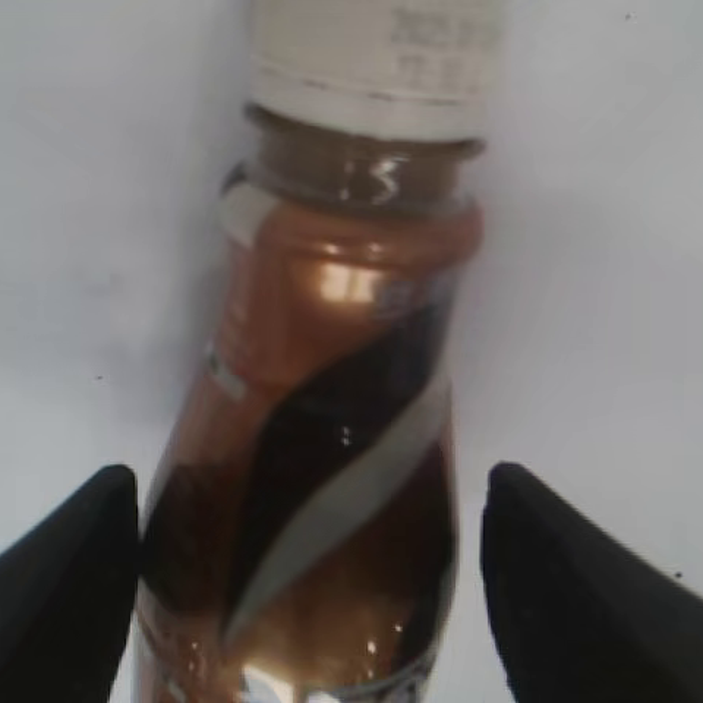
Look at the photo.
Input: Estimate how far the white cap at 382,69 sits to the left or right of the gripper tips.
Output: right by 0.7 cm
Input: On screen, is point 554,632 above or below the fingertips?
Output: below
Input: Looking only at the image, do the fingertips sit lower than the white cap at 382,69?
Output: yes
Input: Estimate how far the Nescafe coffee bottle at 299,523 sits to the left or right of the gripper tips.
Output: left by 0.2 cm
